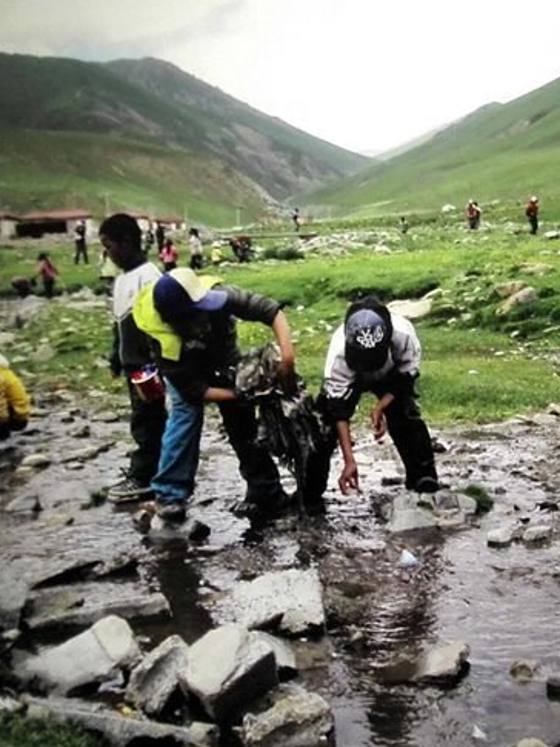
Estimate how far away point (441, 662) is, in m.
4.395
